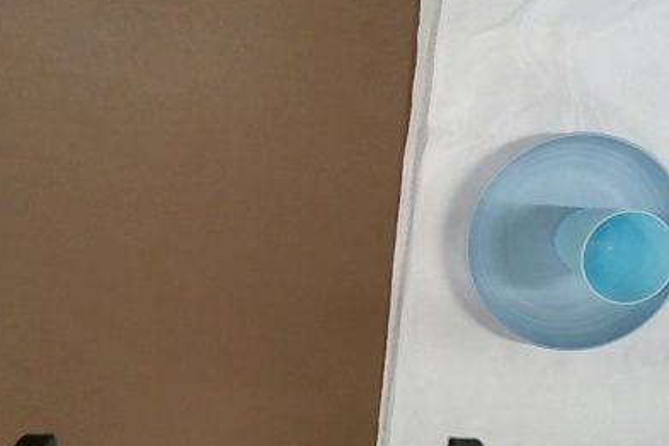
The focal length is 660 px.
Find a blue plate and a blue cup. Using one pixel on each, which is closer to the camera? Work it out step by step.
Blue plate: at (530, 268), depth ≈ 60.8 cm
Blue cup: at (632, 257), depth ≈ 54.5 cm
Depths: 54.5 < 60.8
Closer to the camera: blue cup
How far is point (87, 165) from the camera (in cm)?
61.5
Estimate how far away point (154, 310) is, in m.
0.636
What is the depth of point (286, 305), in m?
0.630
